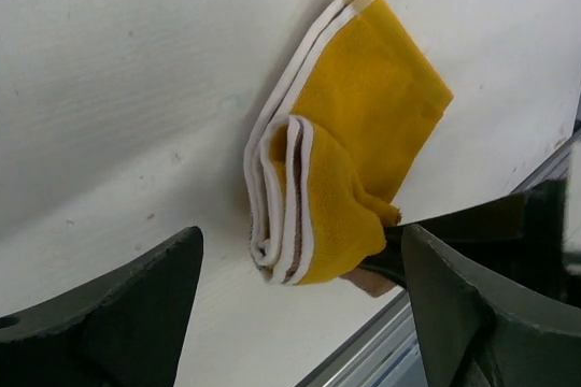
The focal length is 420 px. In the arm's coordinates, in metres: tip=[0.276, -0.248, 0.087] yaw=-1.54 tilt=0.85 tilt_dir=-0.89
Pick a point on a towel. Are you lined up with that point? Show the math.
Towel: pixel (358, 99)
Spot straight below the gripper: (199, 168)
Error right in the image ≈ 0.092 m
Error up in the image ≈ 0.022 m
Image right, in the arm's axes = (cos(yaw), sin(yaw)) = (cos(-1.54), sin(-1.54)) = (0.031, -1.000)
Image up, in the arm's axes = (-sin(yaw), cos(yaw)) = (1.000, 0.031)
Move = error right · image right + error up · image up = 0.092 · (0.031, -1.000) + 0.022 · (1.000, 0.031) = (0.025, -0.091) m
Goal = tip + move = (0.276, -0.248) + (0.025, -0.091) = (0.301, -0.339) m
Length of the move = √(0.025² + (-0.091)²) = 0.094 m
Lined up (within 0.02 m)? 0.094 ≥ 0.02, so no
